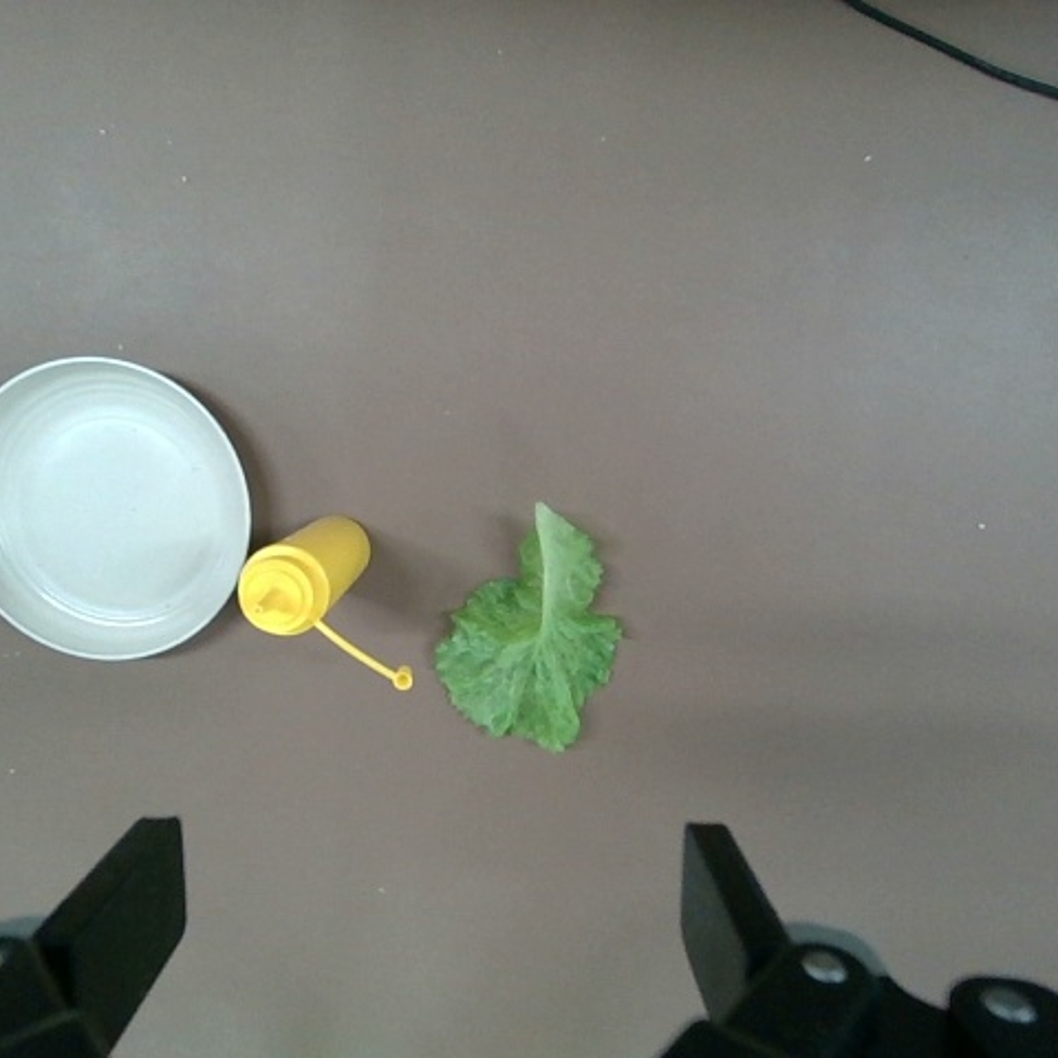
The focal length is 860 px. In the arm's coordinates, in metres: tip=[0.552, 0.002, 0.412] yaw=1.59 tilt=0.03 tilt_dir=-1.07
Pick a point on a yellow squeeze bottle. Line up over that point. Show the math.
Yellow squeeze bottle: pixel (298, 578)
Spot straight below the gripper: (490, 542)
Offset right in the image ≈ -0.093 m
Offset up in the image ≈ 0.005 m, after correcting for the viewing angle (in raw pixels, the point is below the landing spot)
Image right, in the arm's axes = (cos(yaw), sin(yaw)) = (cos(1.59), sin(1.59)) = (-0.019, 1.000)
Image up, in the arm's axes = (-sin(yaw), cos(yaw)) = (-1.000, -0.019)
Move = offset right * image right + offset up * image up = -0.093 * (-0.019, 1.000) + 0.005 * (-1.000, -0.019) = (-0.003, -0.093) m
New position = tip + move = (0.552, 0.002) + (-0.003, -0.093) = (0.549, -0.091) m
Length of the move = sqrt((-0.003)^2 + (-0.093)^2) = 0.093 m
Lined up to begin with (within 0.02 m)? 0.093 >= 0.02, so no
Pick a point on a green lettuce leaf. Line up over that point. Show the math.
Green lettuce leaf: pixel (527, 651)
Spot straight below the gripper: (490, 542)
Offset right in the image ≈ 0.023 m
Offset up in the image ≈ -0.069 m
Image right, in the arm's axes = (cos(yaw), sin(yaw)) = (cos(1.59), sin(1.59)) = (-0.019, 1.000)
Image up, in the arm's axes = (-sin(yaw), cos(yaw)) = (-1.000, -0.019)
Move = offset right * image right + offset up * image up = 0.023 * (-0.019, 1.000) + (-0.069) * (-1.000, -0.019) = (0.069, 0.024) m
New position = tip + move = (0.552, 0.002) + (0.069, 0.024) = (0.621, 0.026) m
Length of the move = sqrt(0.069^2 + 0.024^2) = 0.073 m
Lined up to begin with (within 0.02 m)? 0.073 >= 0.02, so no
